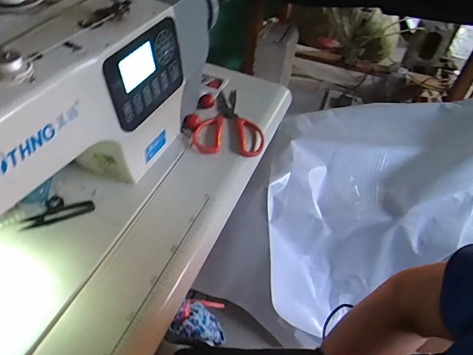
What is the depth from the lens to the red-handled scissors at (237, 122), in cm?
70.0
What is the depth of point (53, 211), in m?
0.54
